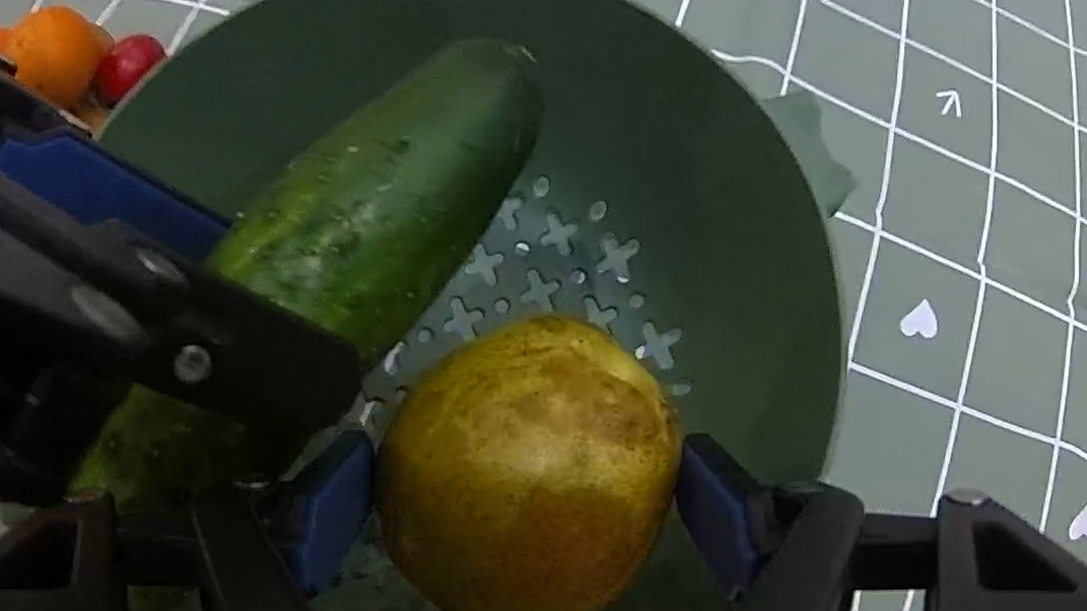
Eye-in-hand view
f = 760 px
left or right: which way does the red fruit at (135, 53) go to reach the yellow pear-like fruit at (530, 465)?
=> right
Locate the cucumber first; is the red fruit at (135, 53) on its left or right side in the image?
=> left
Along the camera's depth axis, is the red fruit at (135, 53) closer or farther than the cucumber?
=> farther
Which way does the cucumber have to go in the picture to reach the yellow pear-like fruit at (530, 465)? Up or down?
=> down
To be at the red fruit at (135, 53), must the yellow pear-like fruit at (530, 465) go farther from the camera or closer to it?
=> farther
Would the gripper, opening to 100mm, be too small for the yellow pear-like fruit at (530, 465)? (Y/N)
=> N
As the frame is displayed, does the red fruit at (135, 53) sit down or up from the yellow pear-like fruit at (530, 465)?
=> up
